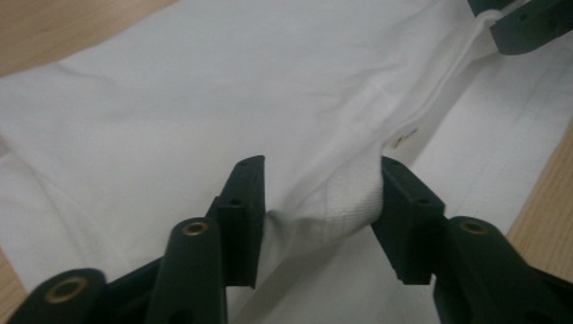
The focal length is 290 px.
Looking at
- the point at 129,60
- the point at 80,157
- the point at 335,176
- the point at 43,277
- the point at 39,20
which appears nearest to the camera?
the point at 335,176

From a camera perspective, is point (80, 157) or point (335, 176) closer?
point (335, 176)

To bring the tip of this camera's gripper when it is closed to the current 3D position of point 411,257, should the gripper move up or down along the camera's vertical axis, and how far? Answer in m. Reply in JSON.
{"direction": "down", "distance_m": 0.018}

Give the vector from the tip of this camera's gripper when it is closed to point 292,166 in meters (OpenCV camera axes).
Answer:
(-0.007, -0.004, 0.028)

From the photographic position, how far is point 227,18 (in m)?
0.20

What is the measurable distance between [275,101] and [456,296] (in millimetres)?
125

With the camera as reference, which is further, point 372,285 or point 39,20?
point 39,20

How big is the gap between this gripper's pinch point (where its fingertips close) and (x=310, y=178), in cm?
2.5

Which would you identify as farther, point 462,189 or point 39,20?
point 39,20

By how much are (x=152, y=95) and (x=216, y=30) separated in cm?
6.5

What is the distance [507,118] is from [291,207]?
12.3cm

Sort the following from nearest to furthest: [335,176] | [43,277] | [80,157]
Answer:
[335,176], [43,277], [80,157]

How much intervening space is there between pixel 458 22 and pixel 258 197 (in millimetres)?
180

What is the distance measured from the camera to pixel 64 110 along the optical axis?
16.8 centimetres

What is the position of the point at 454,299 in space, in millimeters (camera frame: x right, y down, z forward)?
(36, 30, 62)

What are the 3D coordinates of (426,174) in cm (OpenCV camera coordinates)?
(6.5, 0.6, 13.5)

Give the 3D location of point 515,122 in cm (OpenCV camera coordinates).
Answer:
(11.7, -2.0, 14.8)

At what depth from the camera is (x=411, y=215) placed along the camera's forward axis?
0.07 metres

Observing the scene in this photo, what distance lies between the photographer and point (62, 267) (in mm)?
122

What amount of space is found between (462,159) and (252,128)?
10.4 centimetres

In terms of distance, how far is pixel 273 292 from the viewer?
0.371ft

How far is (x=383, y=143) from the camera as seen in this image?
5.30 inches

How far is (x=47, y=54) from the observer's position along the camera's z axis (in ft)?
0.64

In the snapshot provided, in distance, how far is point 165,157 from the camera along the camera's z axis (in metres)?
0.15

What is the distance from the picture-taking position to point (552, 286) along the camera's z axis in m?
0.06

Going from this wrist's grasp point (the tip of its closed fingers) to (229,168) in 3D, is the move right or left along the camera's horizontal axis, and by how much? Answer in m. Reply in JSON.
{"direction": "left", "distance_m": 0.038}

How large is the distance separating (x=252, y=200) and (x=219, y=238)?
1.4 centimetres
